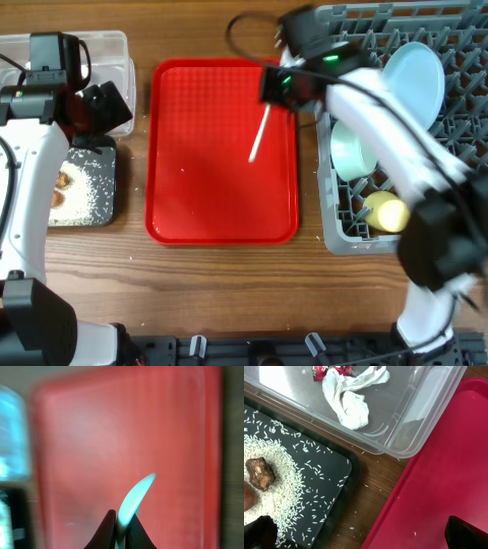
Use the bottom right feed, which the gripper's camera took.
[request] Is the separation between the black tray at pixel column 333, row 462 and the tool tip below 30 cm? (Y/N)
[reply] Y
